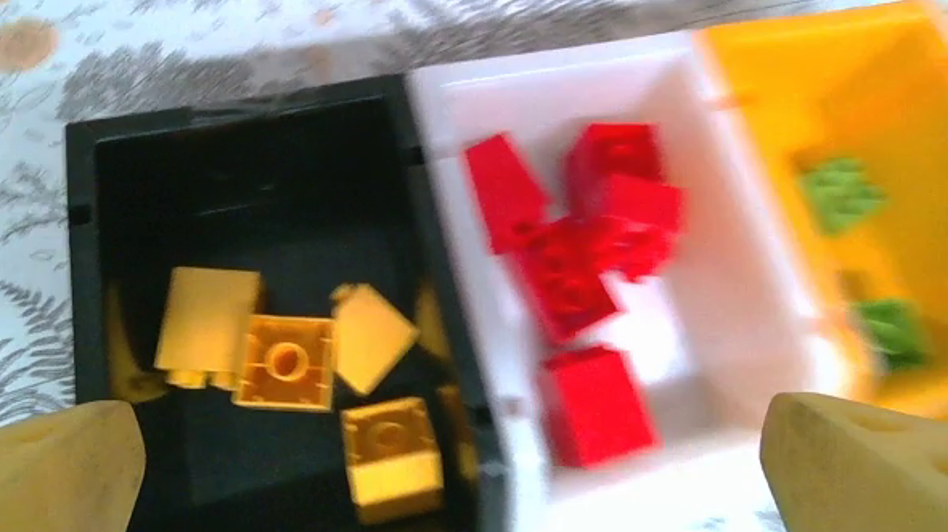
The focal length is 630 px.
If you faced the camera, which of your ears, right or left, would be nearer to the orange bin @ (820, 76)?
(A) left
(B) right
A
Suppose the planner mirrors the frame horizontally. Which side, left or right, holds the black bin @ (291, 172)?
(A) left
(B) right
B
